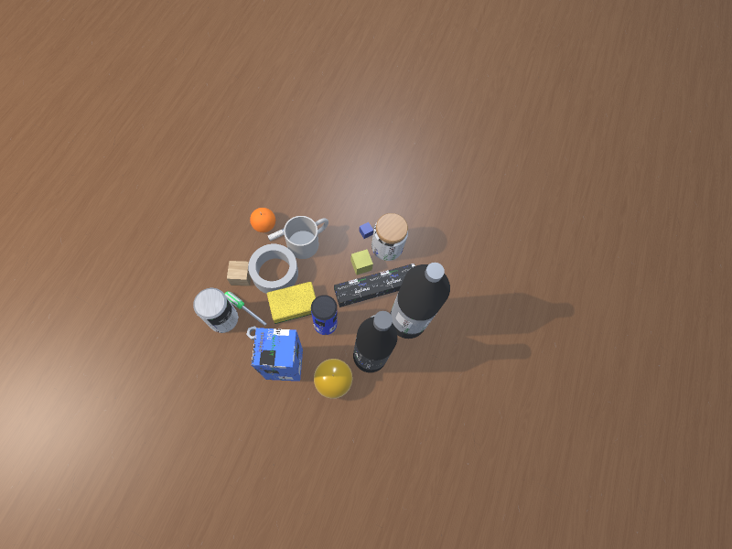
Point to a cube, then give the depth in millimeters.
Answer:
[239,274], 1011 millimeters

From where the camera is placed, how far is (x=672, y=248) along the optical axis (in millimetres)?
1155

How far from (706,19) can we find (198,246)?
5.730ft

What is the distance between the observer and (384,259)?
1.081 meters

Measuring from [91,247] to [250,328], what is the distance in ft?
1.427

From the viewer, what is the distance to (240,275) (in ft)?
3.313

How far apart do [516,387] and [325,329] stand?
44.4cm

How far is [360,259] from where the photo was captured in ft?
3.435

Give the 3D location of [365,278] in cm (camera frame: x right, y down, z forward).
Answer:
(-0.1, 0.9, 103.5)

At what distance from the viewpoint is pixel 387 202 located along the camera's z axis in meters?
1.152

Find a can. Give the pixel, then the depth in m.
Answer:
(215, 310), 0.898 m

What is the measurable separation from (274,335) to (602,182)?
0.964 m

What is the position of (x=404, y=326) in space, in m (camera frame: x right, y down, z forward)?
(0.081, 0.108, 0.942)

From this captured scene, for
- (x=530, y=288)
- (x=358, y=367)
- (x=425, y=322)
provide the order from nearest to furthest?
(x=425, y=322) < (x=358, y=367) < (x=530, y=288)

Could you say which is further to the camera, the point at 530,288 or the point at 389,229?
the point at 530,288

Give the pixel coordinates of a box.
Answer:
(371, 285)

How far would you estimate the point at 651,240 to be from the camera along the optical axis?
1160 millimetres

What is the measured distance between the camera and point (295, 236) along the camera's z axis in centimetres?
109.7

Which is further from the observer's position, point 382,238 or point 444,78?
point 444,78

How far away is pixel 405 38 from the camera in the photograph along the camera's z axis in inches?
53.56
